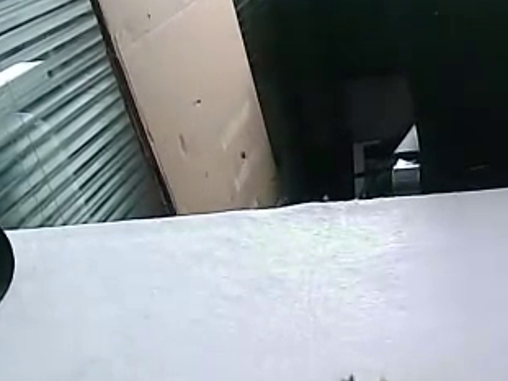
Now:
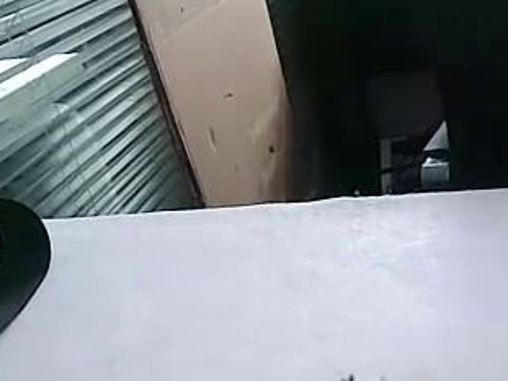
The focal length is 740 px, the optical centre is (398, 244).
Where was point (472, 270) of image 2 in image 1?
[442, 273]
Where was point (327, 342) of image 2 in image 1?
[297, 348]
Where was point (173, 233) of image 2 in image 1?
[141, 241]
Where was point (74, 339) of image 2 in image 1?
[40, 351]
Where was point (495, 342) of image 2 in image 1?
[465, 344]
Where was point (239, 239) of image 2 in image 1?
[208, 247]
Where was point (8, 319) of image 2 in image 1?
out of view
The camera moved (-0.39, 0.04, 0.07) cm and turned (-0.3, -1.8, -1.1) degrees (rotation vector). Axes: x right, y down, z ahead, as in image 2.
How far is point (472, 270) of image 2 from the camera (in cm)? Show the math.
Match in image 1: (442, 273)
Lens distortion: small
Without the rotation = (442, 273) rotated by (0.3, 1.8, 1.1) degrees = (465, 270)
Disparity in x = 465 − 472 = -7 px, too small to triangulate
Depth by eye ≈ 43.4 cm
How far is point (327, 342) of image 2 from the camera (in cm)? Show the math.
Match in image 1: (297, 348)
Lens distortion: small
Without the rotation = (297, 348) rotated by (0.3, 1.8, 1.1) degrees = (319, 342)
Disparity in x = 319 − 327 = -8 px, too small to triangulate
Depth by eye ≈ 39.0 cm
